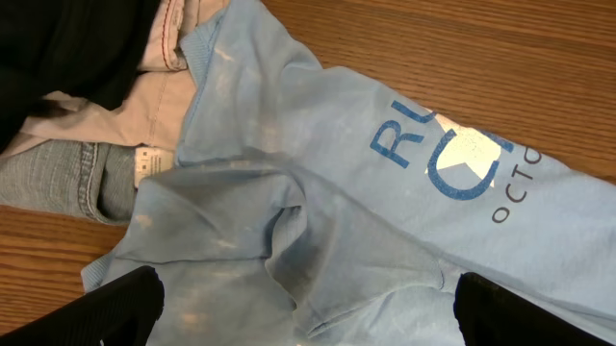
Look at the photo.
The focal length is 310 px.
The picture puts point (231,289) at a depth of 8.5 inches.
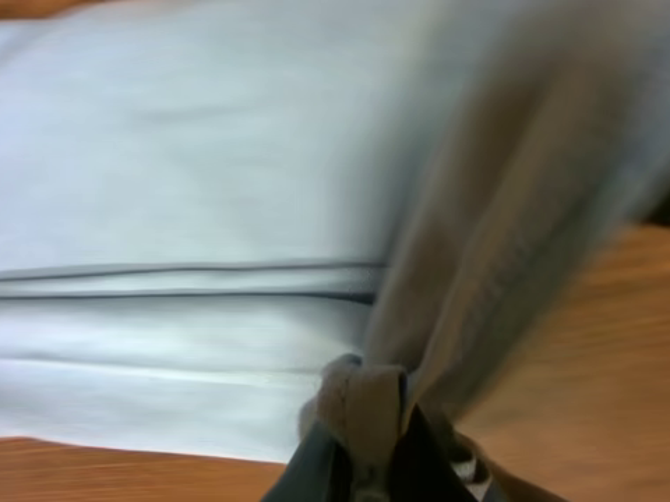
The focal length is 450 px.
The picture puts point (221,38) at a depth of 6.1 inches.
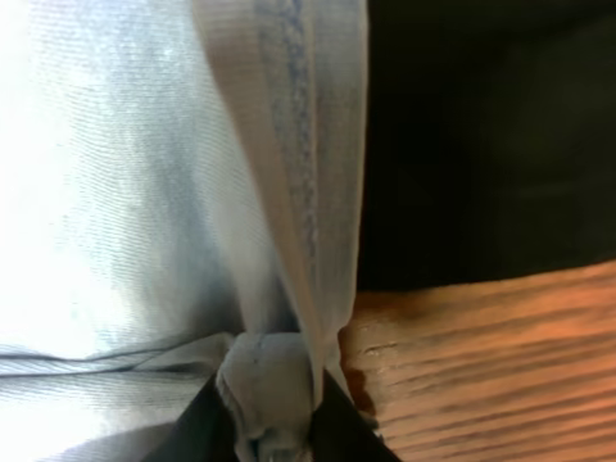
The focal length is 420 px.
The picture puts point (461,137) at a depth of 3.4 inches.
